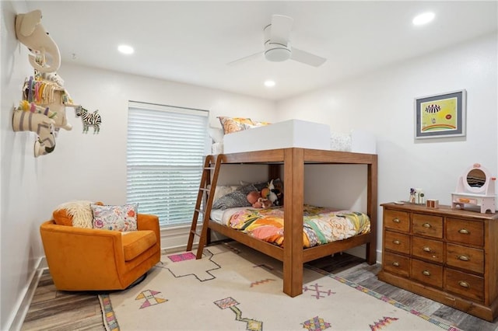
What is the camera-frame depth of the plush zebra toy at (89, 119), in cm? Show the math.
Edge pixels: (84, 107), (84, 133)
True size across the line of sight: about 28.1 cm
Apparent size = 133 - 107 = 26 px
Focal length: about 260 px
Distance from the camera = focal length * true size / apparent size = 260 * 28.1 / 26 = 281.0 cm
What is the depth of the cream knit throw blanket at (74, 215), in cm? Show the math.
Edge pixels: (52, 214), (92, 214)
True size across the line of sight: about 40.1 cm
Apparent size = 92 - 52 = 40 px
Distance from the camera = focal length * true size / apparent size = 260 * 40.1 / 40 = 260.6 cm
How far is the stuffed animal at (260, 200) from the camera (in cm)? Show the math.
Edge pixels: (249, 192), (267, 208)
True size across the line of sight: about 36.4 cm
Apparent size = sqrt((267 - 249)^2 + (208 - 192)^2) = 24 px
Distance from the camera = focal length * true size / apparent size = 260 * 36.4 / 24 = 394.3 cm
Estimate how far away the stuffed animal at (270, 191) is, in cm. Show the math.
Edge pixels: (268, 182), (273, 203)
True size across the line of sight: about 35.0 cm
Apparent size = sqrt((273 - 268)^2 + (203 - 182)^2) = 22 px
Distance from the camera = focal length * true size / apparent size = 260 * 35.0 / 22 = 413.6 cm
